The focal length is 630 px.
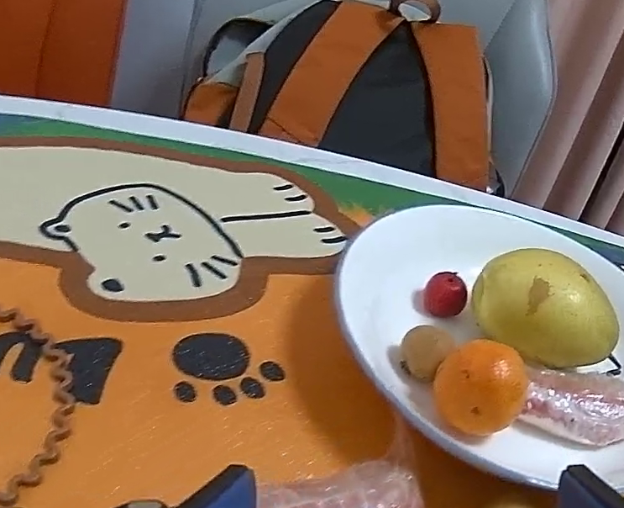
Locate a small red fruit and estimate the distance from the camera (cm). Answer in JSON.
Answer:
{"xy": [445, 293], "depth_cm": 32.9}

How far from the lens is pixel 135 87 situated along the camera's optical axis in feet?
3.447

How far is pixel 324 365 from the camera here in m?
0.302

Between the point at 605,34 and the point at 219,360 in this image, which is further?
the point at 605,34

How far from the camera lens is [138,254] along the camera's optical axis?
34.3cm

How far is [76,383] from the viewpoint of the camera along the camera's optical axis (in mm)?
264

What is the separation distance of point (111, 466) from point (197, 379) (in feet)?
0.201

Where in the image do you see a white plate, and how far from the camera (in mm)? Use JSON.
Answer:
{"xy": [382, 279], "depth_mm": 322}

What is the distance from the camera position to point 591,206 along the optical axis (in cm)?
165.2

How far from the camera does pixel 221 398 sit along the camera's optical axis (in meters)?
0.272

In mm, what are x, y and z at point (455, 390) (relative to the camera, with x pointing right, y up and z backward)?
(61, -58, -256)

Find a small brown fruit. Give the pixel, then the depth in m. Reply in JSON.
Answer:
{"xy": [420, 352], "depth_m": 0.283}

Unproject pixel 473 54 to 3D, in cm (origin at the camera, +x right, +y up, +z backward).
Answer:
(18.4, 24.2, -70.3)

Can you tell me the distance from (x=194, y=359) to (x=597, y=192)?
1.608m

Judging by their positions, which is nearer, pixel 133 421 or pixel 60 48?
pixel 133 421

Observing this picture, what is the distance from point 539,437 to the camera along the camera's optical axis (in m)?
0.276

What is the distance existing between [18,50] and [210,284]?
0.780 m

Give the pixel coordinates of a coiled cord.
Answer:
[55,422]

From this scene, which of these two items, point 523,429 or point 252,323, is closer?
point 523,429

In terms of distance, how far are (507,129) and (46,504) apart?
670 millimetres

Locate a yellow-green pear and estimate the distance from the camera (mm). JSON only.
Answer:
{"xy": [546, 309], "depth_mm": 283}

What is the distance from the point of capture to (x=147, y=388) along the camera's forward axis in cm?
27.0
